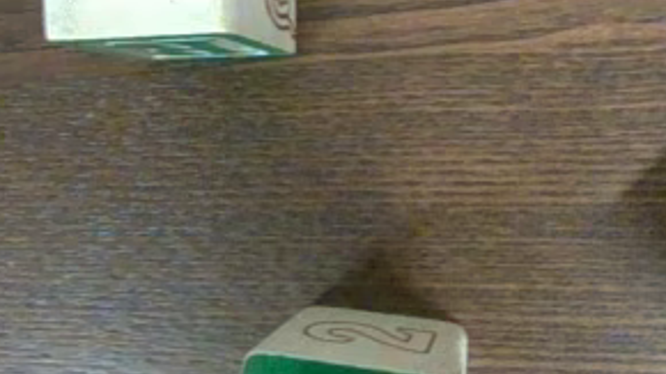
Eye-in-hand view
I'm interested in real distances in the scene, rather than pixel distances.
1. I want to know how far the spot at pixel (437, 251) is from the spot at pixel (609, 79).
roughly 4.1 cm
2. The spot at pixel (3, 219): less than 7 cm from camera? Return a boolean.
false
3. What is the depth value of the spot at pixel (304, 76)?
roughly 13.4 cm
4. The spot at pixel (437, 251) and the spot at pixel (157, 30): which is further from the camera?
the spot at pixel (437, 251)
